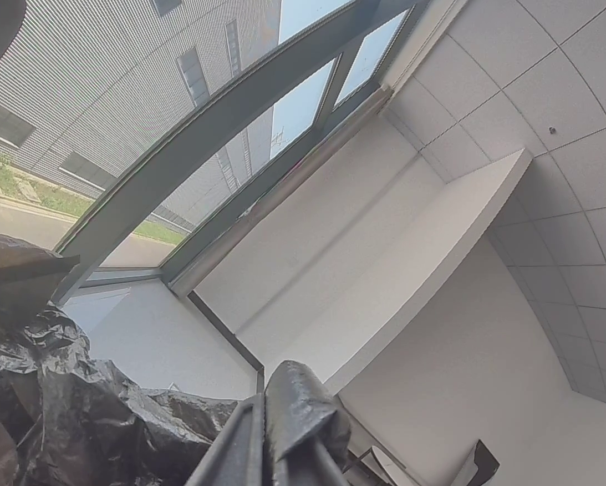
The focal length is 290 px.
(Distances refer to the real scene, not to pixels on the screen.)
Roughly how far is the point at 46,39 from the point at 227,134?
75.1 centimetres

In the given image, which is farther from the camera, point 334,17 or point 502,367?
point 502,367

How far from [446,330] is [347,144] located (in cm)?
226.8

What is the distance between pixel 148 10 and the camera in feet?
1.785

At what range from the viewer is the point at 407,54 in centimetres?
231.7

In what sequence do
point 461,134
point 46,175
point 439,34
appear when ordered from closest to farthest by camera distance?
point 46,175
point 439,34
point 461,134

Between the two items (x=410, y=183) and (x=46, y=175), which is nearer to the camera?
(x=46, y=175)

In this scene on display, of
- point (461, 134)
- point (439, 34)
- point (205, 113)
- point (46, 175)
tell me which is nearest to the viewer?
point (46, 175)

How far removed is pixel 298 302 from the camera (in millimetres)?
2860

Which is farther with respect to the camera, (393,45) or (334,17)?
(393,45)

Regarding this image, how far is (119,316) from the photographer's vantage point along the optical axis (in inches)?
53.03

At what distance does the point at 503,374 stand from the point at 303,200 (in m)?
3.201

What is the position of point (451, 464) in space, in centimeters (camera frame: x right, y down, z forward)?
(192.1, 265.0, 280.4)

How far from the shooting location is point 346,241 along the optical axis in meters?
2.974

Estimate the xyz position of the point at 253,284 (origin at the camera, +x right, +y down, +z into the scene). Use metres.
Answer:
(-0.490, 0.408, 2.799)

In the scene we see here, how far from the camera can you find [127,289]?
1668 millimetres

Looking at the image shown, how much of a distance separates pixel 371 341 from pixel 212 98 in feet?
5.171

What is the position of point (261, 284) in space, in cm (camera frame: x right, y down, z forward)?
(-40.3, 40.8, 281.4)

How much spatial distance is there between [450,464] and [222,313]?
331.4 centimetres

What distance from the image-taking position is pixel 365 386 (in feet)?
8.961

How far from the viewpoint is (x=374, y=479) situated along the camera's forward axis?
2583 mm

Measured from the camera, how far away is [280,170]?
2.633m

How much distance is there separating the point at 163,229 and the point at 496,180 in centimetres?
256.8
